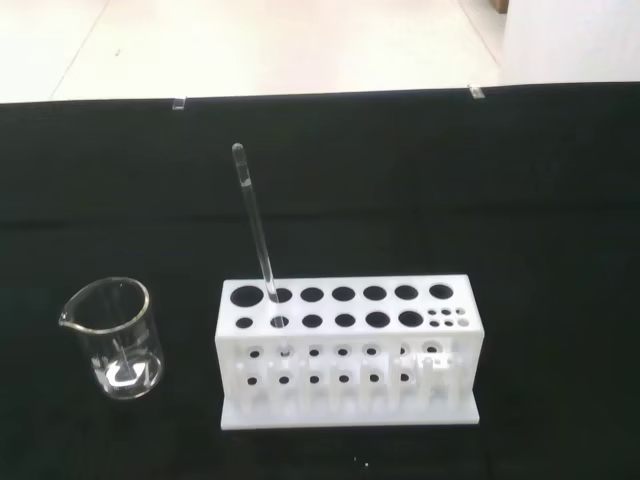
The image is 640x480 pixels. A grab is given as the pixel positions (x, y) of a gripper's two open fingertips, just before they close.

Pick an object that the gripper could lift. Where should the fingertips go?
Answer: [[57, 345], [160, 310]]

